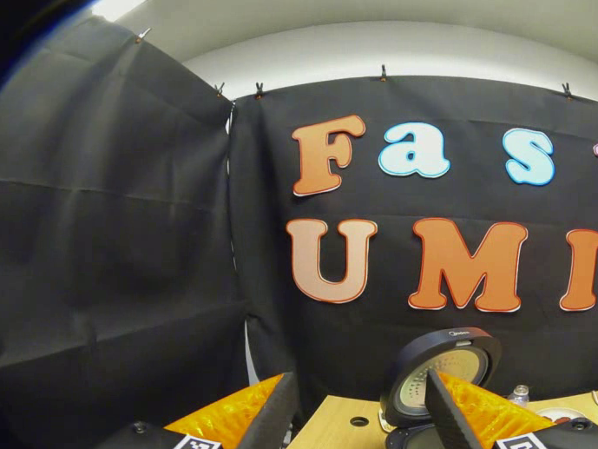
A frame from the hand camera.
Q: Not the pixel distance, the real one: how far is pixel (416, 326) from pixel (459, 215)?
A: ~42.2 centimetres
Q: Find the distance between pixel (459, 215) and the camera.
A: ~74.0 centimetres
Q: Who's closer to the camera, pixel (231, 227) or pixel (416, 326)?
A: pixel (416, 326)
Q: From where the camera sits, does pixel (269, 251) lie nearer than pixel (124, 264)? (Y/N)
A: N
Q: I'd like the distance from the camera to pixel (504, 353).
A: ~60.1 centimetres
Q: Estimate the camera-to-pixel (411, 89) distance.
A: ~86.7 centimetres
